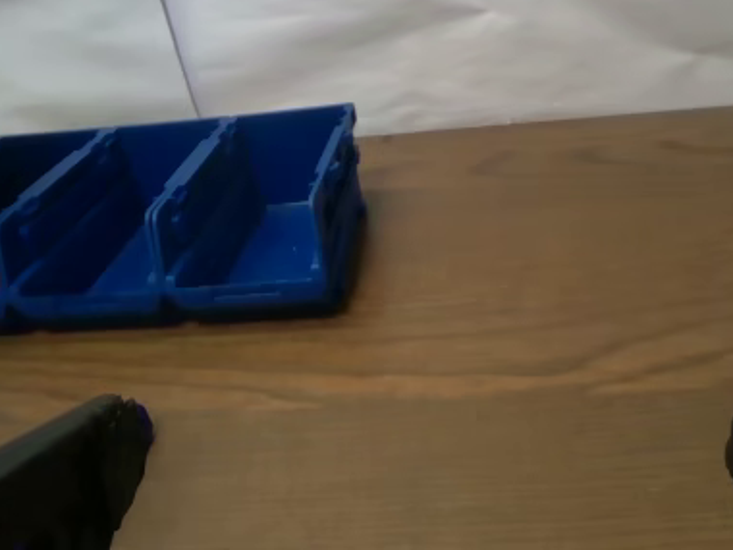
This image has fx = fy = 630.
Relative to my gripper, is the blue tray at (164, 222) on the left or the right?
left

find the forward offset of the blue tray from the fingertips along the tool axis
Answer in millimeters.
roughly 249 mm

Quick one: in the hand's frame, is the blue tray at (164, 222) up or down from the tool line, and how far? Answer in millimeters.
111 mm down

